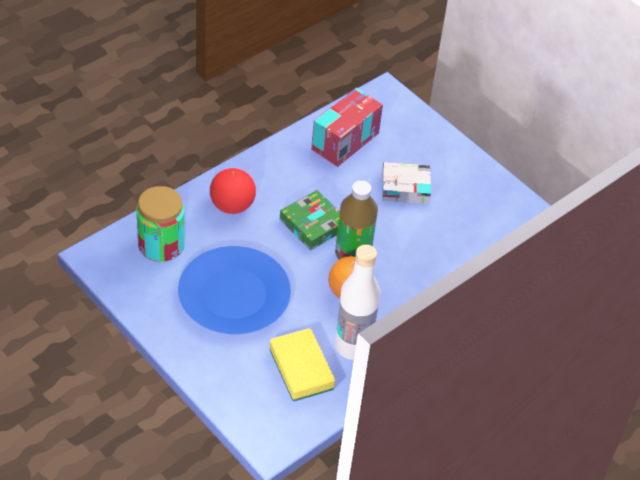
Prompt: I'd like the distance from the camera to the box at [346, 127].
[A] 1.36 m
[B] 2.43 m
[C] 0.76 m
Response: B

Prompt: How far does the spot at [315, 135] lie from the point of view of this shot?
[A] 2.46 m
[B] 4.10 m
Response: A

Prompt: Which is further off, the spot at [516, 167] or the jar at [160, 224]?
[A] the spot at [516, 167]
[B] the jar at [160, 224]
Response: A

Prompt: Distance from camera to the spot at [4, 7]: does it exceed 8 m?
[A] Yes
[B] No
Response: B

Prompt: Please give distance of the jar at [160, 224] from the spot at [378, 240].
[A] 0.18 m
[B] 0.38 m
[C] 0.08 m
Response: B

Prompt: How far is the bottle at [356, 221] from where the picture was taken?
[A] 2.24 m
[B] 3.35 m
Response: A

